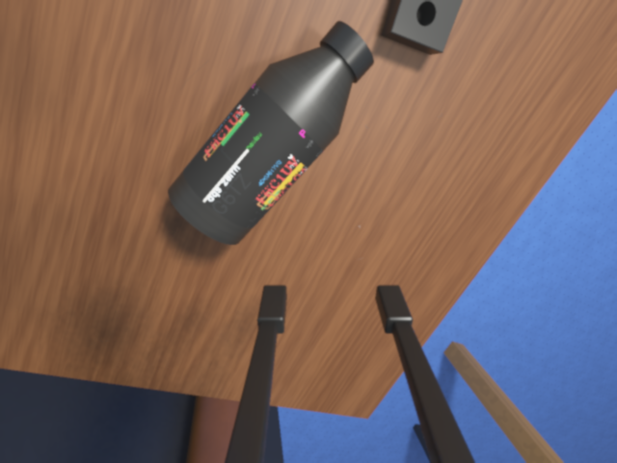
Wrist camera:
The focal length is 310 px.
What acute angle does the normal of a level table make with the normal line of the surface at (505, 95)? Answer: ~0 deg
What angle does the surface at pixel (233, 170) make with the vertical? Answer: ~71 deg
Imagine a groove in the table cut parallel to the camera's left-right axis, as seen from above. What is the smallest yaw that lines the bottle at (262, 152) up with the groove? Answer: ~46 deg
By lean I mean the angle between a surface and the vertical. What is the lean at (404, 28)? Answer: ~90 deg
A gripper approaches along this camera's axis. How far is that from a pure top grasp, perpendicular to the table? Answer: ~28 deg
